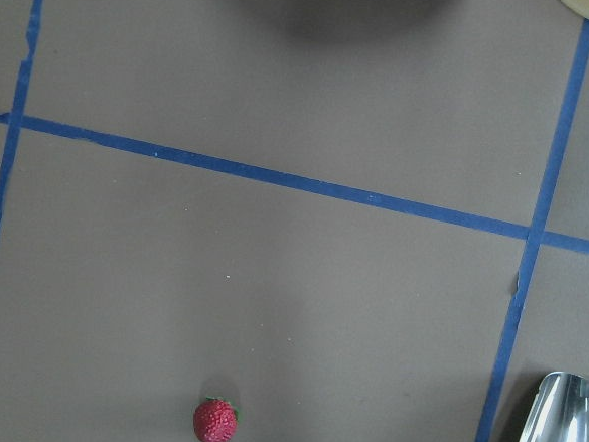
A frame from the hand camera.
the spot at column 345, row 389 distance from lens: 352 mm
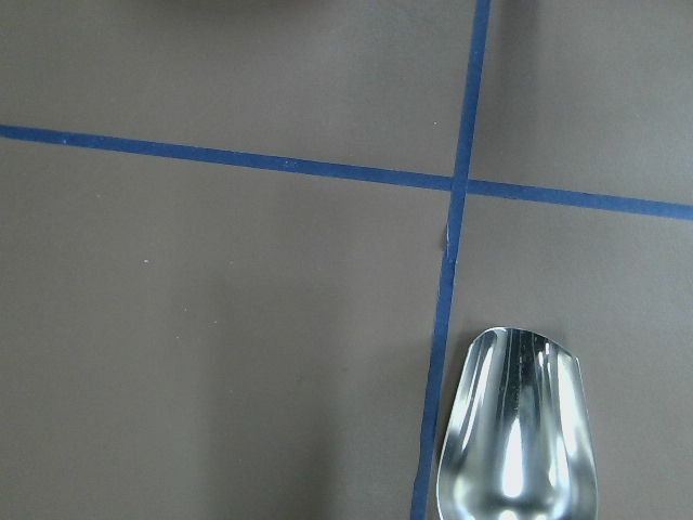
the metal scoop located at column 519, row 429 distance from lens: 329 mm
